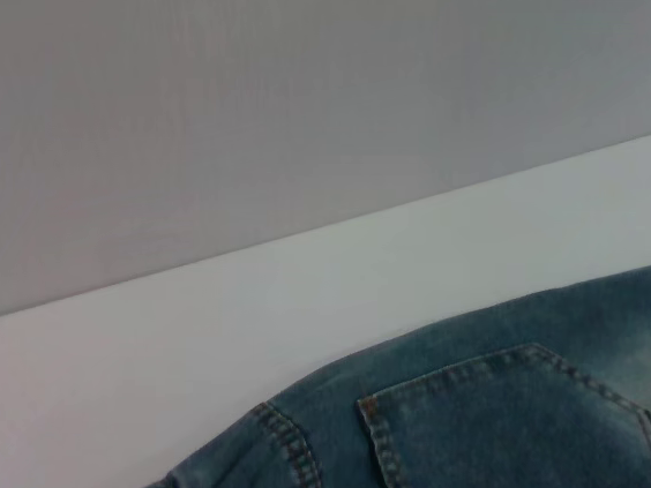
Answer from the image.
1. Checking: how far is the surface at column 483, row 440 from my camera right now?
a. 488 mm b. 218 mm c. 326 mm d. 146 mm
c
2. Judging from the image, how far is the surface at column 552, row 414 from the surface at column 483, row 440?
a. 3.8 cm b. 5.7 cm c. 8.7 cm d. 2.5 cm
a
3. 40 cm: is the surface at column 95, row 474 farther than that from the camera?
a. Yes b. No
b
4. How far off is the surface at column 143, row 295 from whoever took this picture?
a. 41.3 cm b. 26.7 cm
a
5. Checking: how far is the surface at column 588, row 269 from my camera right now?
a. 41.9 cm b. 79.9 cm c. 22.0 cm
a
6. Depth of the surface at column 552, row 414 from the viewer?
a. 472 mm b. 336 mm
b
